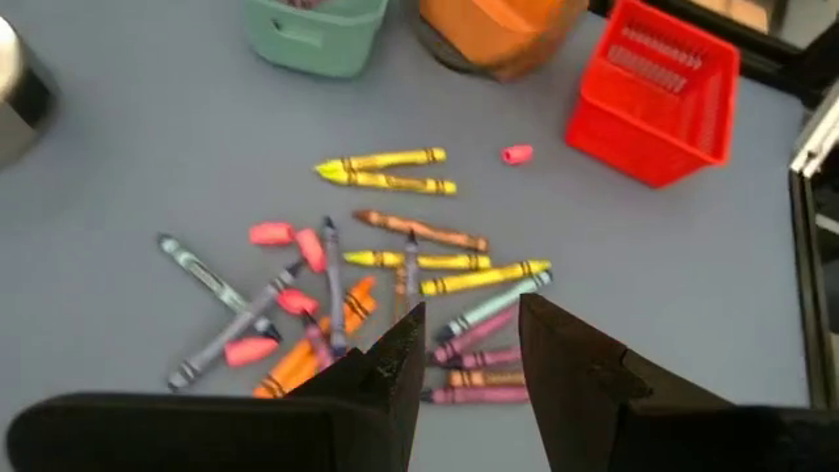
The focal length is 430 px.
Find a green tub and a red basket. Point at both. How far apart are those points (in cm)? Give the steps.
Green tub: pixel (317, 30), depth ≈ 28.9 cm
Red basket: pixel (652, 92), depth ≈ 40.1 cm
Offset across the image ≈ 29.0 cm
Depth offset = 40.1 - 28.9 = 11.2 cm
Total distance = √(offset across the image² + depth offset²) = √(29.0² + 11.2²) = 31.1 cm
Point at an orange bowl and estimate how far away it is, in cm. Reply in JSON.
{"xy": [497, 30], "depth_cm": 32.1}
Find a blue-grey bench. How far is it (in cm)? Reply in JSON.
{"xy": [119, 185], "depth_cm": 25.9}
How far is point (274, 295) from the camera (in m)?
0.232
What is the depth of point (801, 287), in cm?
32.7
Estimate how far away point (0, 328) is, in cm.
21.2
